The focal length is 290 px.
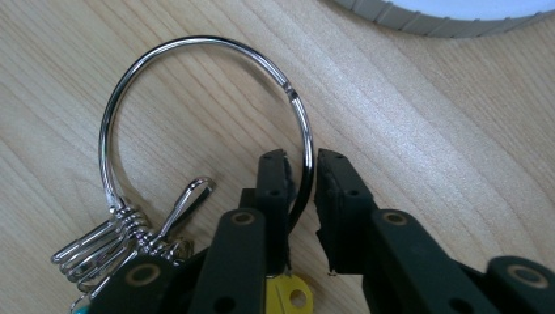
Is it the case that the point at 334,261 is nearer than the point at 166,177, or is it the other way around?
the point at 334,261

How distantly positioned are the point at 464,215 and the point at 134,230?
13.4cm

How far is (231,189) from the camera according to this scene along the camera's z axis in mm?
118

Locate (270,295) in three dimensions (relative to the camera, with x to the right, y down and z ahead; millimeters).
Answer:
(-3, 56, 115)

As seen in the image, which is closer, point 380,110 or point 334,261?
point 334,261

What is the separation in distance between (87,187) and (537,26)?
0.192 metres

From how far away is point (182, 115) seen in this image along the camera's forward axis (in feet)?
0.381

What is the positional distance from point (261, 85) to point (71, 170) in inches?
3.45

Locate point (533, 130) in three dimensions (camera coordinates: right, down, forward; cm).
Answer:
(10.2, -1.1, 11.3)

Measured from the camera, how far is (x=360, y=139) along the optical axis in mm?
115

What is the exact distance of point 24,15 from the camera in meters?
0.114

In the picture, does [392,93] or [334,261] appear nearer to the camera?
[334,261]

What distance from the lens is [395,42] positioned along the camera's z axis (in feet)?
0.365

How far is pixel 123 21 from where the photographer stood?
114mm

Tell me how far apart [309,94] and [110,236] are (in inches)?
3.87

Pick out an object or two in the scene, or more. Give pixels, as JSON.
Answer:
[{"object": "large metal key ring", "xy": [202, 39]}]

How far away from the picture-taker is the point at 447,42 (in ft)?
0.364

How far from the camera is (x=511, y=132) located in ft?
0.371
